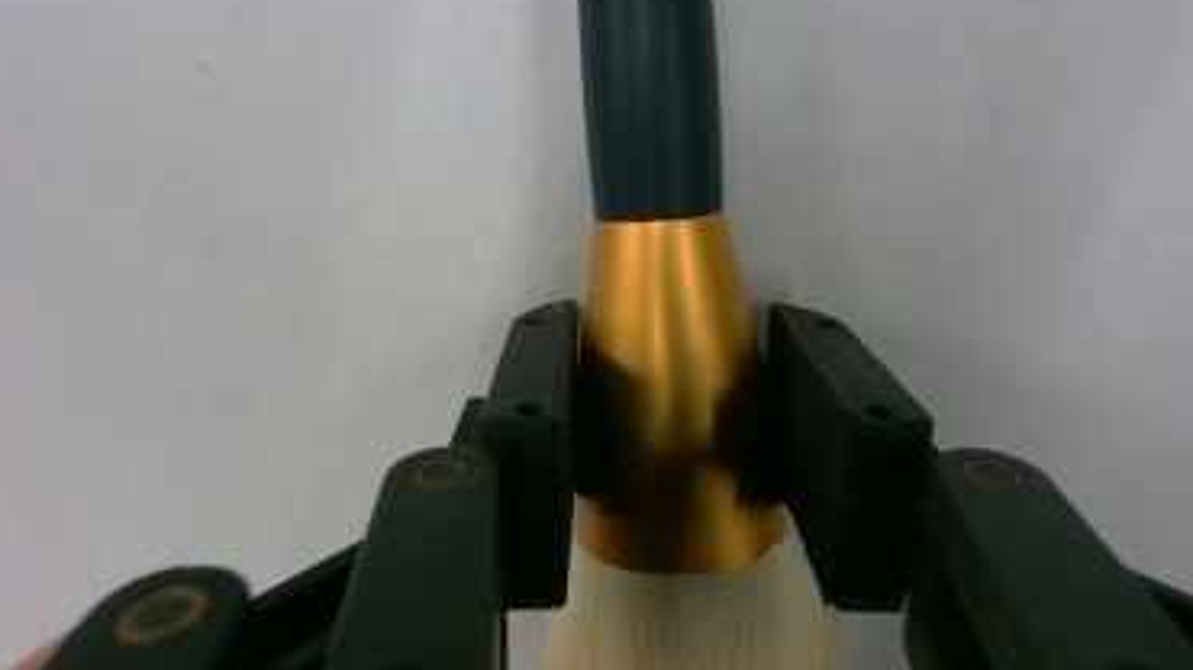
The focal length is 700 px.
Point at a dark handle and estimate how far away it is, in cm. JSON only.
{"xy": [652, 72], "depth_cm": 7.6}
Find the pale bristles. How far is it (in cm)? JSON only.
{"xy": [691, 623], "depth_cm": 7.8}
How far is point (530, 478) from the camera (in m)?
0.070
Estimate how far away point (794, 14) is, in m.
0.092
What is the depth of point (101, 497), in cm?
11.4
